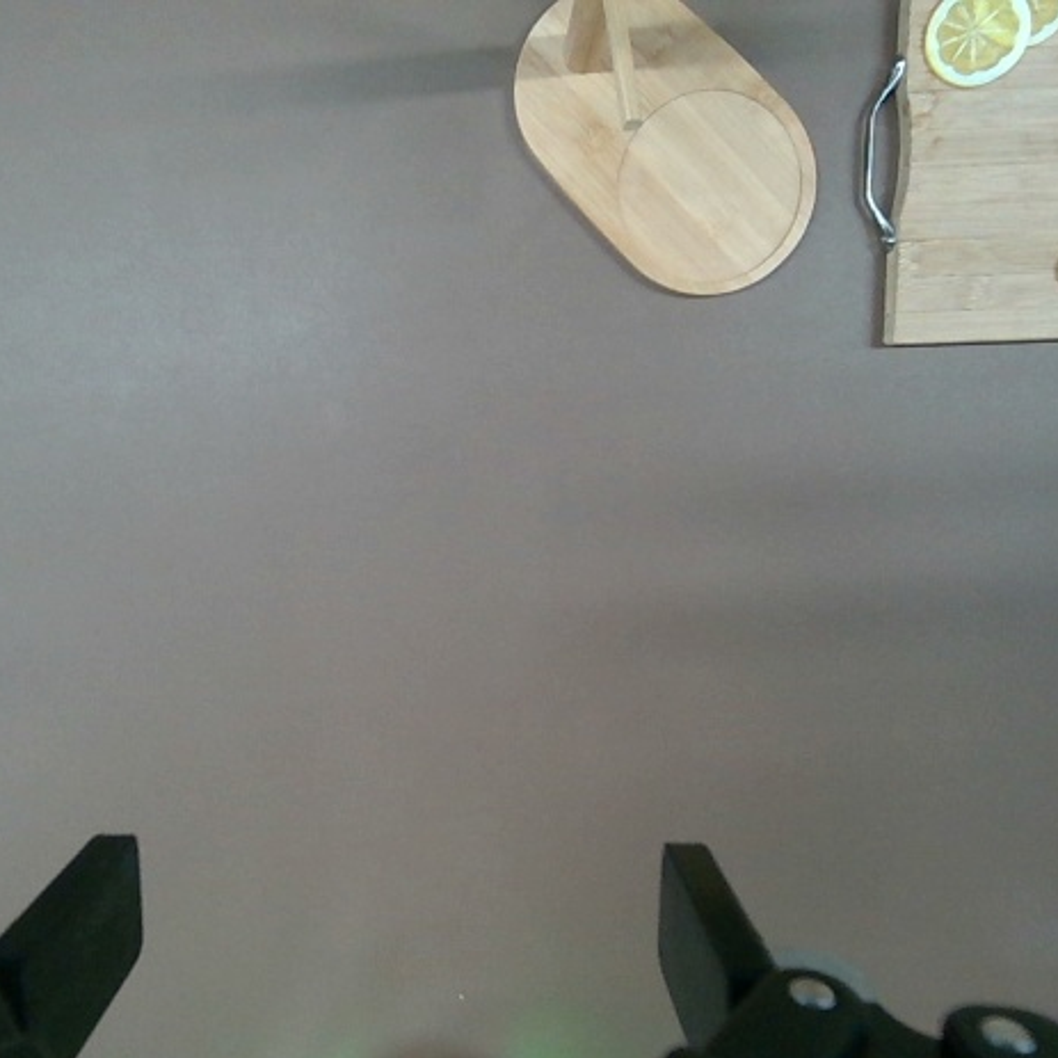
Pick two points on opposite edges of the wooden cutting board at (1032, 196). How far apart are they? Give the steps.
True size ≈ 17.7 cm
Edge pixels: (1032, 46), (1032, 339)
Size in pixels = 339 - 46 = 293 px
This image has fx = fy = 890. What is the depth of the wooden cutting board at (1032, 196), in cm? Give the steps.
Depth = focal length * true size / size in pixels = 890 * 17.7 / 293 = 53.8 cm
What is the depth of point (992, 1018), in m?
0.099
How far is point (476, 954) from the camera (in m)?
0.686
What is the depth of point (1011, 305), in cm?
57.2
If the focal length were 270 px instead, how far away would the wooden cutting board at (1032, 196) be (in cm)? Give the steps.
Depth = focal length * true size / size in pixels = 270 * 17.7 / 293 = 16.3 cm
